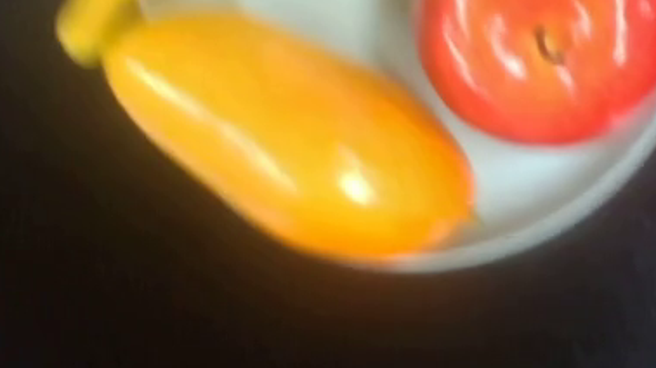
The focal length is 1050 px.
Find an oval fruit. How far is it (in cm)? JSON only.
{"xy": [314, 146], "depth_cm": 29.9}
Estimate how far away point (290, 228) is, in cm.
30.2
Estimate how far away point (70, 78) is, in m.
0.38
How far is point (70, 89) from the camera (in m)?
0.38
